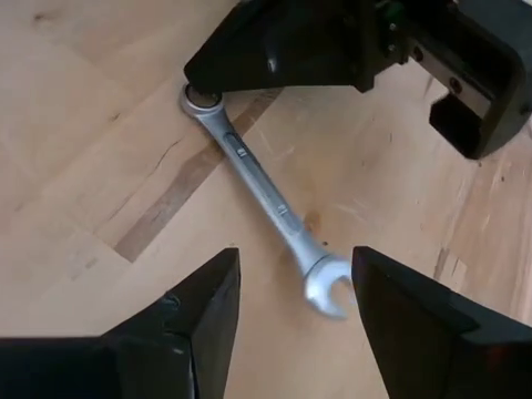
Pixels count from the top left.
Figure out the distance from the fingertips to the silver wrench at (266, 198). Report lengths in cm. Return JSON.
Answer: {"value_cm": 5.3}
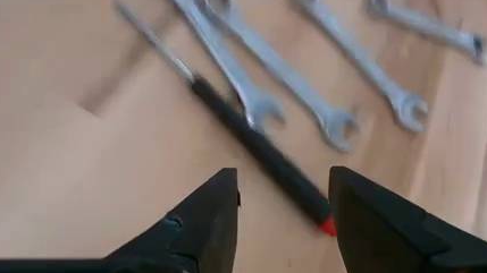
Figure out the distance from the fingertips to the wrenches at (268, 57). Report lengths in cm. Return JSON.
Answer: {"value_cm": 12.4}
